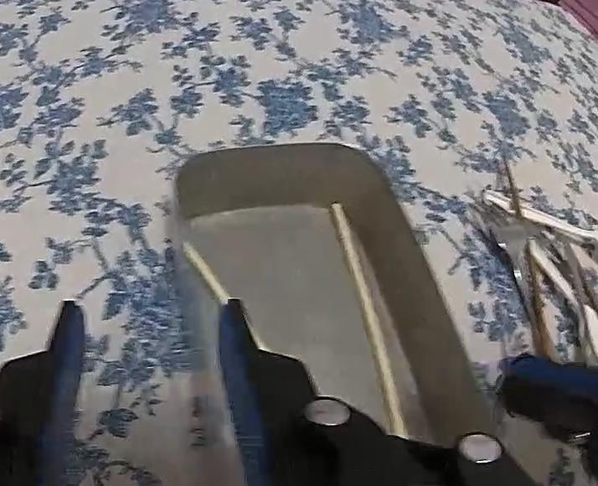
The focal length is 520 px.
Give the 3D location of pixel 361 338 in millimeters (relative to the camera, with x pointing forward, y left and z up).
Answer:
(288, -37, -54)

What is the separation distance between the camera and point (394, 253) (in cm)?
29.0

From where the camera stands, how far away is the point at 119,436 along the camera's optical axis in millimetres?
225

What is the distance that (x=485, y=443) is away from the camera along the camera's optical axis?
0.080 meters

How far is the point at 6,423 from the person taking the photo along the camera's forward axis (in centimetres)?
7.2

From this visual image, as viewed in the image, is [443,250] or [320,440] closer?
[320,440]

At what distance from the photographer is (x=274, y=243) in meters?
0.312

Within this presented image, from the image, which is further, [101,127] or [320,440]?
[101,127]

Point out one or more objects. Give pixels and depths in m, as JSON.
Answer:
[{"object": "grey metal tray", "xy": [392, 262], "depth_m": 0.293}]

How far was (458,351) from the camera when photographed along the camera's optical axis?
9.52 inches

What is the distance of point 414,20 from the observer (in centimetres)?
54.7

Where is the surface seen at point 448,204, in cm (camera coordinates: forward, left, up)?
(37.4, -11.3, 2.5)

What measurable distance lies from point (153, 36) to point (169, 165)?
0.536ft

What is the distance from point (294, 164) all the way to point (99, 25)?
25.9cm

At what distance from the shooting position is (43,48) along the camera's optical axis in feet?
1.256

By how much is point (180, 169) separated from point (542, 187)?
0.319m

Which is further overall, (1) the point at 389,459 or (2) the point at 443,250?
(2) the point at 443,250

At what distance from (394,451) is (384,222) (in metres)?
0.225
